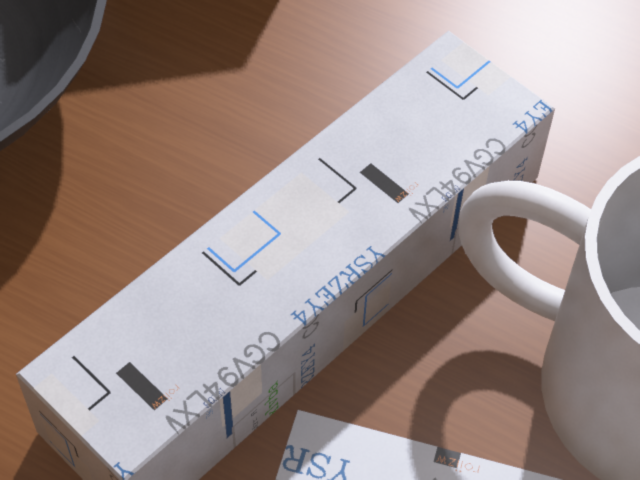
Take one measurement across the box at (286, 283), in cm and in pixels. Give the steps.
Physical size ≈ 18.4 cm
Opposite edges: (64, 460), (530, 90)
Size in pixels = sqrt((530 - 64)^2 + (460 - 90)^2) = 595 px
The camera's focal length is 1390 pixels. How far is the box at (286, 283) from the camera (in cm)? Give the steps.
Depth = focal length * physical size / size in pixels = 1390 * 18.4 / 595 = 43.0 cm
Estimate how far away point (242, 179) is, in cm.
46.9
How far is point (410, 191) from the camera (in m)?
0.420
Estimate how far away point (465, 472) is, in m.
0.412
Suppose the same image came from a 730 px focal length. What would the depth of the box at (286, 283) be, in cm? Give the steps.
Depth = focal length * physical size / size in pixels = 730 * 18.4 / 595 = 22.6 cm
